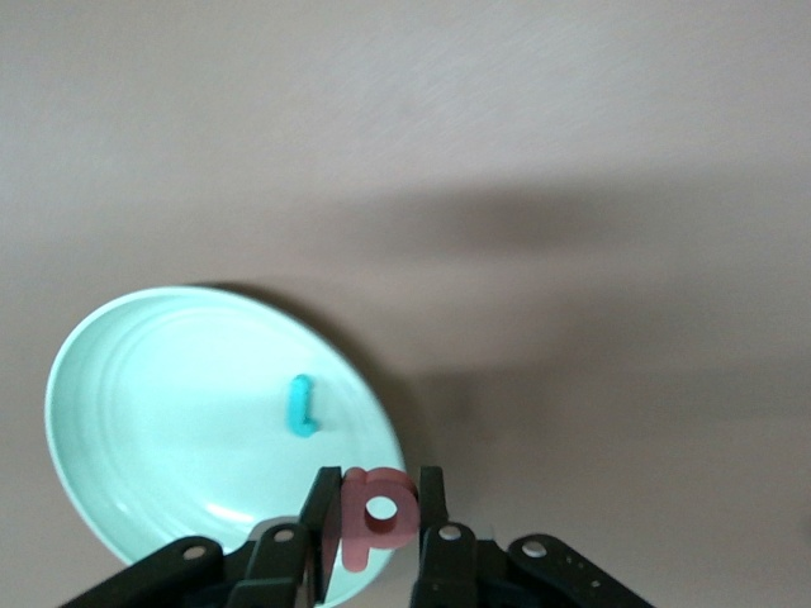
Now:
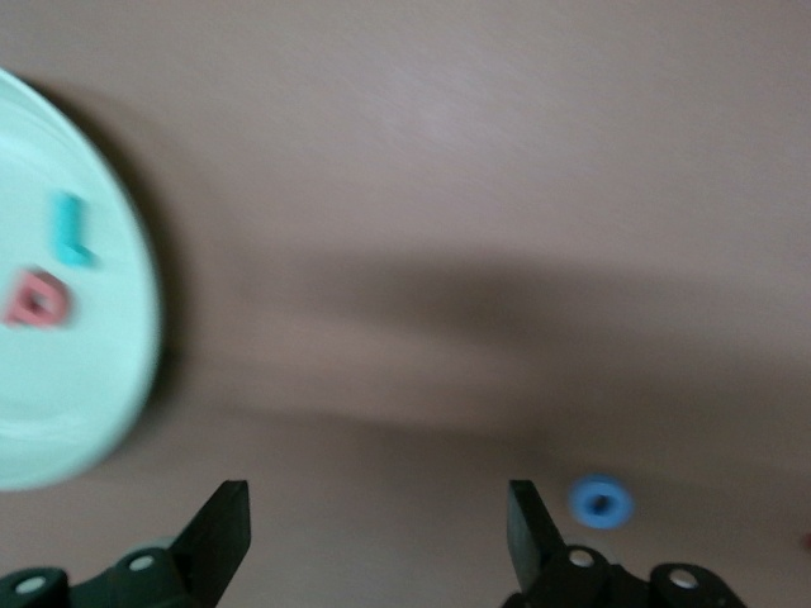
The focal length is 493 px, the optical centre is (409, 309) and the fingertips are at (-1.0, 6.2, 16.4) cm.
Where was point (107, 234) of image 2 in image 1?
[332, 399]
